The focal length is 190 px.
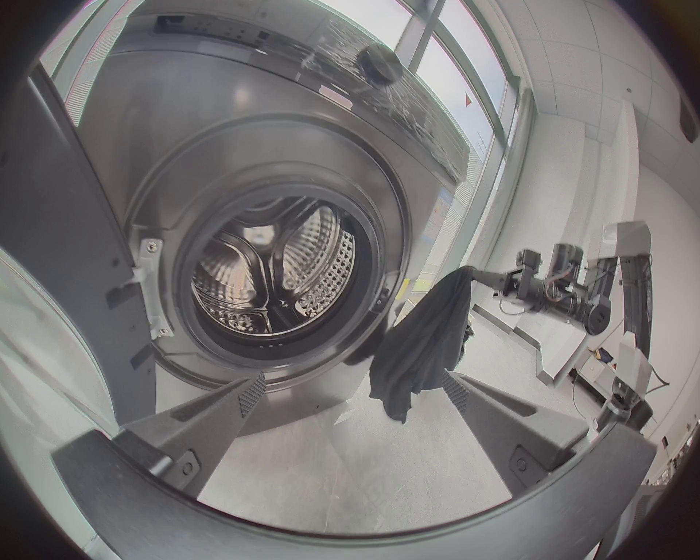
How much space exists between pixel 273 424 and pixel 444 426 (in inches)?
25.78

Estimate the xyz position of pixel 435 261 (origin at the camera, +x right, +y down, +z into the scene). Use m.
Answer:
(0.876, -0.191, 1.834)

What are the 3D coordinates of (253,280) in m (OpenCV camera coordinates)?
(-0.286, 0.003, 0.530)

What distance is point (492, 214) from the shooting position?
1656mm

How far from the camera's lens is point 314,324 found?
41.7cm

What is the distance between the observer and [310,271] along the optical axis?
65.0 centimetres

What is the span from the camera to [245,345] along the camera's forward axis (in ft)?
1.040

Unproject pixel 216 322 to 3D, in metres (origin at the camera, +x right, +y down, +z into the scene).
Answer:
(-0.232, 0.075, 0.284)

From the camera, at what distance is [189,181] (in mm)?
135

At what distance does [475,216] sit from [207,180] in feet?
7.117

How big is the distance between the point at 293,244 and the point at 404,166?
0.391m

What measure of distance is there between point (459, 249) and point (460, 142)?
5.859 feet

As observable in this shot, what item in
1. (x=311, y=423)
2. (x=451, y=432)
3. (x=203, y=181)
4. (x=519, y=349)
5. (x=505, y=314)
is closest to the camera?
(x=203, y=181)

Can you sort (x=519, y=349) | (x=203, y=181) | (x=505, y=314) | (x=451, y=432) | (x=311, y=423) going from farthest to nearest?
1. (x=505, y=314)
2. (x=519, y=349)
3. (x=451, y=432)
4. (x=311, y=423)
5. (x=203, y=181)

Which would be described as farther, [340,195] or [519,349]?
[519,349]

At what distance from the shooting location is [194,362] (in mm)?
224

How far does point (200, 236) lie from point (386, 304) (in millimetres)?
366

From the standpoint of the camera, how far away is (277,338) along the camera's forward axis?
375 mm

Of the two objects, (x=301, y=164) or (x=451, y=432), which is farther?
(x=451, y=432)

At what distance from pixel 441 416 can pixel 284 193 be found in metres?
0.938

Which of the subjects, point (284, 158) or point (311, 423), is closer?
point (284, 158)

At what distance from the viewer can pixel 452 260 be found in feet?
6.143

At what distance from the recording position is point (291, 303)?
0.635 metres
